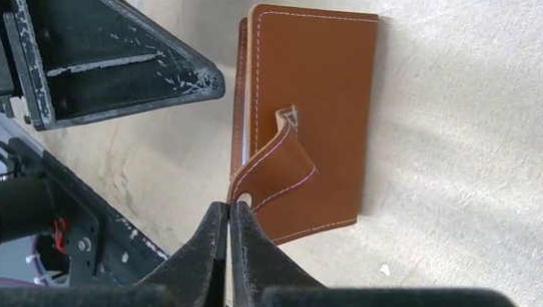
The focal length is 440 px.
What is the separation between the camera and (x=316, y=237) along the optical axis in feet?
0.84

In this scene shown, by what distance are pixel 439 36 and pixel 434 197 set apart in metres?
0.07

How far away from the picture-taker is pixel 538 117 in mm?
183

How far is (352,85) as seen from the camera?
20.9 cm

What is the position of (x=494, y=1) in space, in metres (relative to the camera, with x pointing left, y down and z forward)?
(-0.091, -0.062, 0.186)

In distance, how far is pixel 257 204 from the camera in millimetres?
159

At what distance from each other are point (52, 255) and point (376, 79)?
419 millimetres

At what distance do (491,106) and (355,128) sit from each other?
2.30 inches

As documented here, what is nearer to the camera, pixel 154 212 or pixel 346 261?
pixel 346 261

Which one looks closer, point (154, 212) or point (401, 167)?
point (401, 167)

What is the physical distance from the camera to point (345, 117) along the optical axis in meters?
0.21

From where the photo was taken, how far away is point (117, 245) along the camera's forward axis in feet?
1.27

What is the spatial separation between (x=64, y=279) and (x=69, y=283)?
2.1cm

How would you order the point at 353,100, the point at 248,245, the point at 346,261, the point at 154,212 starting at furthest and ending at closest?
the point at 154,212
the point at 346,261
the point at 353,100
the point at 248,245

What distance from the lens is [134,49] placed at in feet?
0.63

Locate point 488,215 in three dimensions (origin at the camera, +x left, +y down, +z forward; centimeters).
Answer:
(-9.6, 2.8, 20.0)

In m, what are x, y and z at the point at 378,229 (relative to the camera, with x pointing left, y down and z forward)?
(-0.056, 0.040, 0.232)

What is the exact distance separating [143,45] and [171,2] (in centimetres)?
12.4

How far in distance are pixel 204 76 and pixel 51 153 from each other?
323 millimetres

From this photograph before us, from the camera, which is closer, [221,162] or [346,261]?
[346,261]

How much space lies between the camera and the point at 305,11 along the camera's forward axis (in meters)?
0.18

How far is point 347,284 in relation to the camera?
24.9 centimetres

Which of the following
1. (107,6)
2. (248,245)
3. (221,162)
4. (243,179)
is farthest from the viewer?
(221,162)
